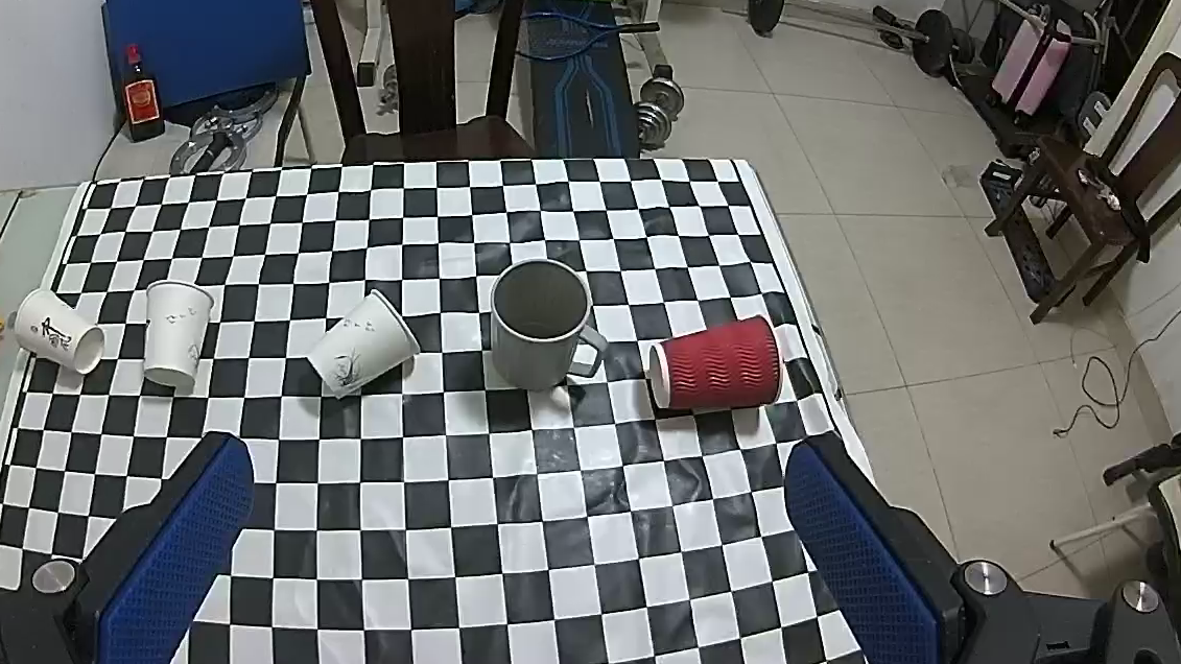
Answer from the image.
Operator: Give me the direct distance from the grey mug near column 542, row 302 to the red cup near column 716, row 368. Reply in plain English.
Robot: Looks like 0.163 metres.
Operator: What's the minimum gripper opening that fits around the grey mug? Reply in plain English.
Robot: About 0.087 metres.
Operator: From the image, estimate how long the white paper cup near column 374, row 339 really is. Reply in plain English.
Robot: close to 0.086 metres
